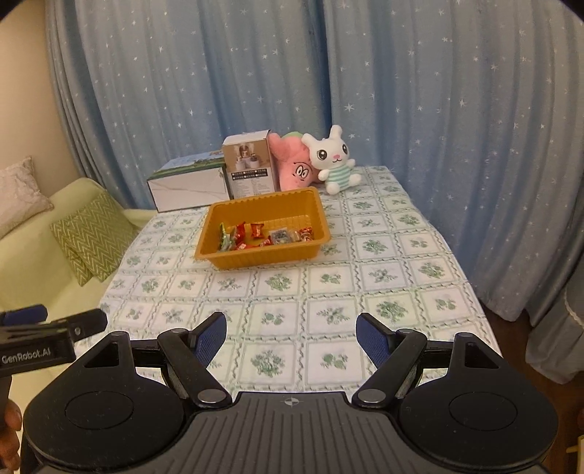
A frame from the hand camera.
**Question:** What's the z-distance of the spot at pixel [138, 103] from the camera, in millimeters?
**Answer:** The spot at pixel [138, 103] sits about 1035 mm away.

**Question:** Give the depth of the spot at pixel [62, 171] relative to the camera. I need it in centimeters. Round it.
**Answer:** Approximately 122 cm.

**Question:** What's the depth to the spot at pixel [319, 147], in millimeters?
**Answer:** The spot at pixel [319, 147] sits about 718 mm away.

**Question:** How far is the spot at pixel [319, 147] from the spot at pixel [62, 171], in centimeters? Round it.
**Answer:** I'd say 163 cm.

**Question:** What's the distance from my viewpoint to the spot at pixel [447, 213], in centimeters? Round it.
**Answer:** Around 97 cm.

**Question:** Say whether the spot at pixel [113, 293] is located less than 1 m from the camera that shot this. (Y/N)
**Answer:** Y

